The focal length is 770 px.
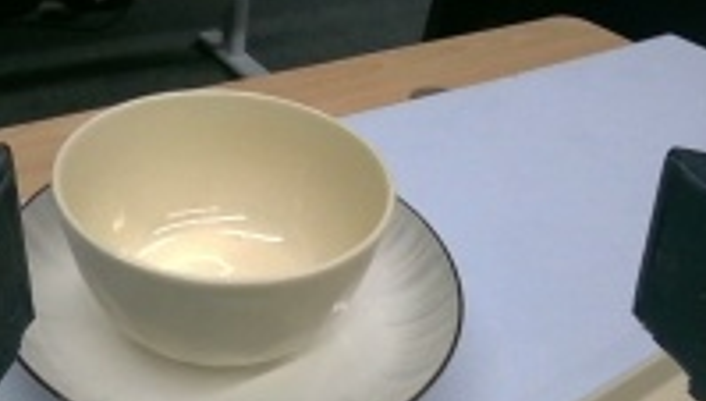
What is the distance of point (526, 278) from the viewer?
0.37m

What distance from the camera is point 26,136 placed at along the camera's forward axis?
17.33 inches

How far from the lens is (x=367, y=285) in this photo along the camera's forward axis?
13.13 inches

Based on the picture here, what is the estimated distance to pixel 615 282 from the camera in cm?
37.9

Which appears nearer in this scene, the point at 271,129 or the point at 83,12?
the point at 271,129

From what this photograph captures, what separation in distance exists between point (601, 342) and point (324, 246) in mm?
129

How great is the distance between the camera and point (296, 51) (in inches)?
79.75

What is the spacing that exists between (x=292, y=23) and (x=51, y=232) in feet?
6.39

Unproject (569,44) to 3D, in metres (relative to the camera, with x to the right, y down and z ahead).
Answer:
(0.181, -0.132, 0.677)

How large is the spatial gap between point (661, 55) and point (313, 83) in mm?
284

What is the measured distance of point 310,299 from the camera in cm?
24.4

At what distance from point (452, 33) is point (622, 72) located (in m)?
1.00

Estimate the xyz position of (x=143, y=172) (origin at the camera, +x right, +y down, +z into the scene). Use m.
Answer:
(-0.086, -0.011, 0.308)

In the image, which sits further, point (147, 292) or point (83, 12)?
point (83, 12)

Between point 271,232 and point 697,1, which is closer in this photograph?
point 271,232

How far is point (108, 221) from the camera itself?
0.30 metres

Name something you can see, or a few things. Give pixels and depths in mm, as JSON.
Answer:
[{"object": "saucer", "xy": [384, 338], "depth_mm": 308}]

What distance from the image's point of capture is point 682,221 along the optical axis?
0.10 meters
